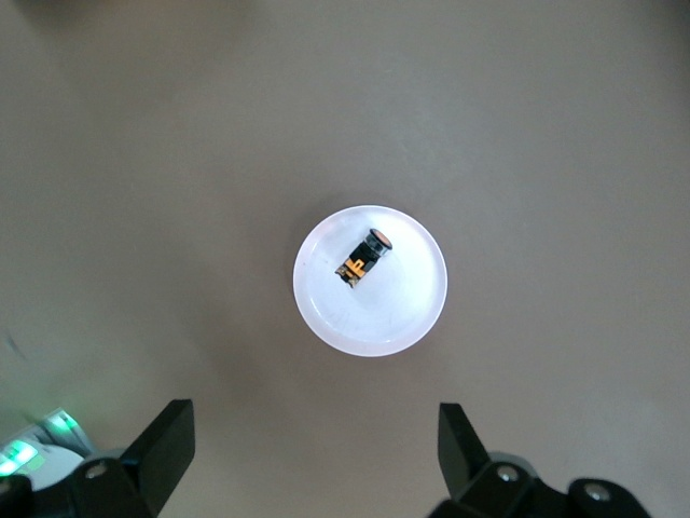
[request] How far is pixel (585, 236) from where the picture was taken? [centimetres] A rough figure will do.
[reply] approx. 48 cm
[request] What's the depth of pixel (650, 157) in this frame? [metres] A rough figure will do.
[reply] approx. 0.46 m
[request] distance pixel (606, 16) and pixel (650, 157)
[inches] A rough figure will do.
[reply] approx. 6 in
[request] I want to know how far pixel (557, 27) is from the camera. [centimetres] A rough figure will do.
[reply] approx. 45 cm
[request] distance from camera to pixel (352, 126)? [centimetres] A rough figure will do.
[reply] approx. 49 cm
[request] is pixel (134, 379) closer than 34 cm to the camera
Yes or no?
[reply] no
